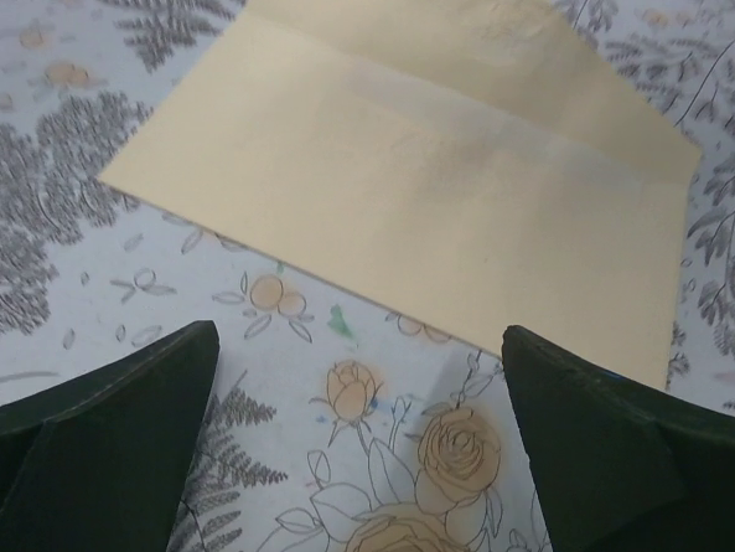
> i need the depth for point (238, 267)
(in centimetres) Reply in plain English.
The estimated depth of point (238, 267) from the camera is 17.1 cm.
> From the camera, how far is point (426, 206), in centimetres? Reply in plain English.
In this image, the depth of point (426, 206) is roughly 19.2 cm.
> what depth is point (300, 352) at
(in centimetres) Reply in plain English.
Point (300, 352) is at a depth of 16.1 cm.
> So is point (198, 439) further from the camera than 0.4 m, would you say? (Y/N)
N.
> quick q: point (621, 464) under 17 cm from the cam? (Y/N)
Y.
